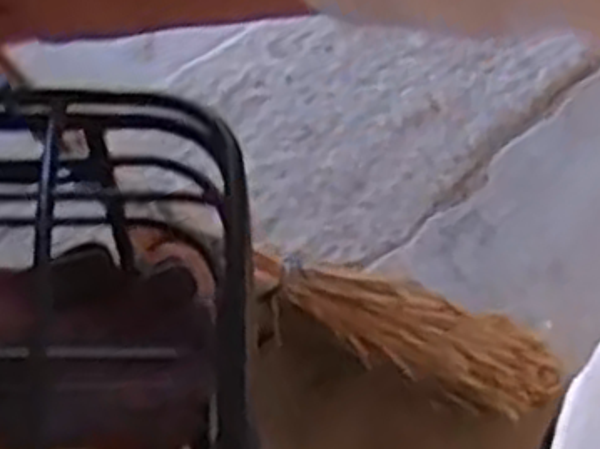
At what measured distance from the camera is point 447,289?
4.507 feet

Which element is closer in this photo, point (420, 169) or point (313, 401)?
point (313, 401)

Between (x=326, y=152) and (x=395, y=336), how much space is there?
1.277ft

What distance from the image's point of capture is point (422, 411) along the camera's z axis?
4.280ft

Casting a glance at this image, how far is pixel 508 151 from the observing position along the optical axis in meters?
1.445

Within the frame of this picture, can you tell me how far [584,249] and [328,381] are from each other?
13.20 inches

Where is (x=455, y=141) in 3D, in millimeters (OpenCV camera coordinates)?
(190, -102, 1445)

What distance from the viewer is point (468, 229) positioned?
4.581ft

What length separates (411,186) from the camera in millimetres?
1412

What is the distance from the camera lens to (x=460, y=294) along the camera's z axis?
4.483ft

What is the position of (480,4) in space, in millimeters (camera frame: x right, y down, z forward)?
(68, -83, 448)

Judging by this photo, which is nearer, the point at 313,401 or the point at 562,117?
the point at 313,401

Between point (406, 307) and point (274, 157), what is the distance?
364 mm

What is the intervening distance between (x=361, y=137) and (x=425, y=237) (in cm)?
14.8

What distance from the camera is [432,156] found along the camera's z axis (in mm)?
1434

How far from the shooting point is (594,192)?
1412mm

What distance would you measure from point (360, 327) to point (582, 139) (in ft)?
1.712

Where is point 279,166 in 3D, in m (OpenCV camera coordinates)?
(-0.024, -0.069, 1.395)

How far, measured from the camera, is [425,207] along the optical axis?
1.405 m

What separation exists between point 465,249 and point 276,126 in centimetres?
27.0
